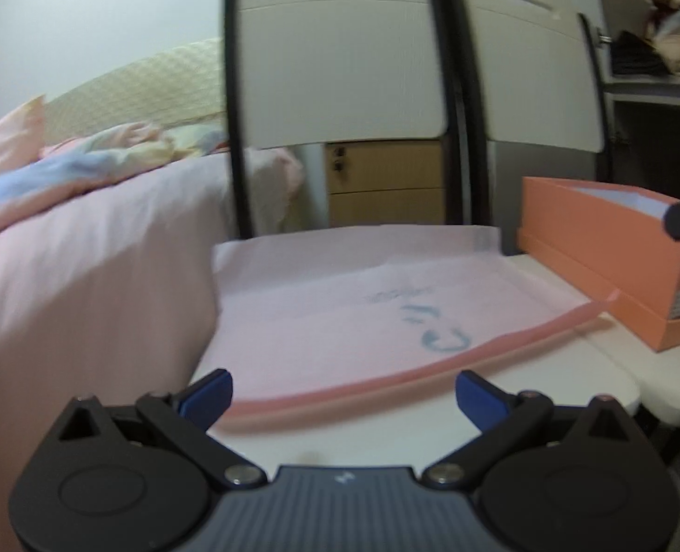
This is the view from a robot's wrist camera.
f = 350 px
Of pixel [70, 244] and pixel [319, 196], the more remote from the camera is pixel [319, 196].
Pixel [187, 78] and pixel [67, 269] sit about 1.208m from each other.
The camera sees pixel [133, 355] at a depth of 0.217m.
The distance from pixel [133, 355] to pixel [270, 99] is 0.375m.
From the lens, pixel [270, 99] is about 0.429m away.
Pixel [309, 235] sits 0.394m from the camera.
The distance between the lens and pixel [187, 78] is 1.046m.
